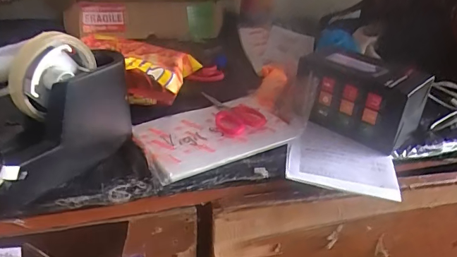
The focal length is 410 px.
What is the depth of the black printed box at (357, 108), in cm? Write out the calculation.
Edges: (297, 73), (421, 116)
Physical span: about 17.5 cm
Apparent span = sqrt((421 - 297)^2 + (116 - 73)^2) = 131 px
Depth = focal length * physical span / apparent span = 410 * 17.5 / 131 = 54.8 cm
